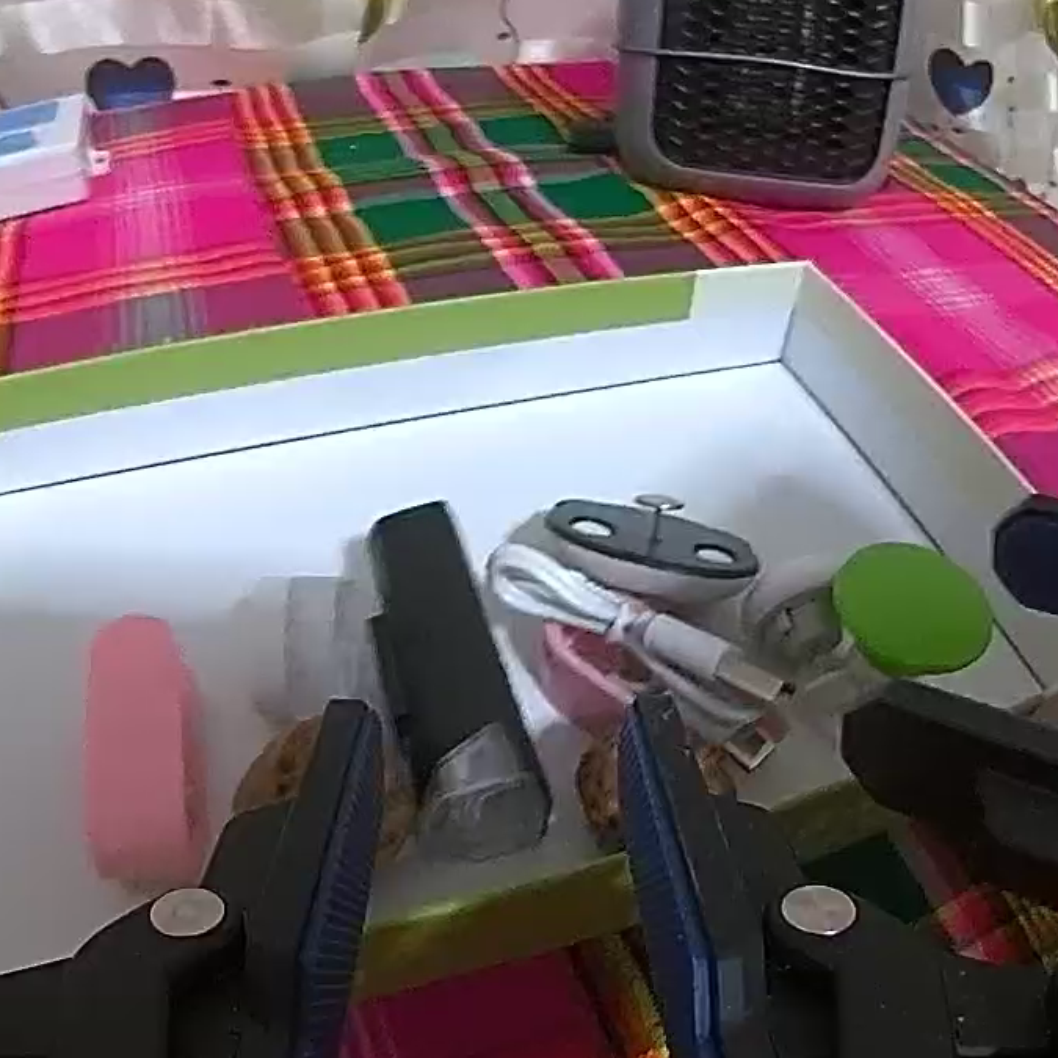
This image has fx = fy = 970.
Q1. Measuring in pixels up from the bottom edge of the photo, is the pink bar at a greater height than the grey oval gadget?
A1. no

Q2. If the photo is cropped starting at the upper edge, would the grey oval gadget be removed before the pink bar?
A2. yes

Q3. In image coordinates where x increases rightward, what sign, positive or negative, does the horizontal displacement from the pink bar to the torch have?
A3. positive

